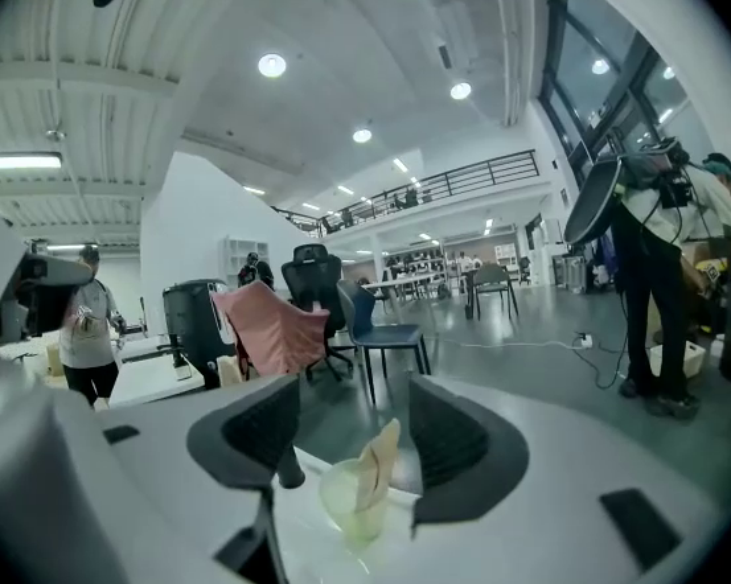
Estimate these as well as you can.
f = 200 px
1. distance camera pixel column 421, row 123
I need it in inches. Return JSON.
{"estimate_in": 184.1}
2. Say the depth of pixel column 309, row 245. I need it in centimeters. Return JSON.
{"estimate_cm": 162.4}
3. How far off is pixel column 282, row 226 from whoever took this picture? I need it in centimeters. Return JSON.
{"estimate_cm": 422.7}
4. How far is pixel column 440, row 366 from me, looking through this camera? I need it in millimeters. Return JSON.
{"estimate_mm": 1559}
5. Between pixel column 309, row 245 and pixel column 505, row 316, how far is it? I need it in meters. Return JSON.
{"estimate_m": 2.708}
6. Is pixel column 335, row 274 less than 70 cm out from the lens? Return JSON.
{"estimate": false}
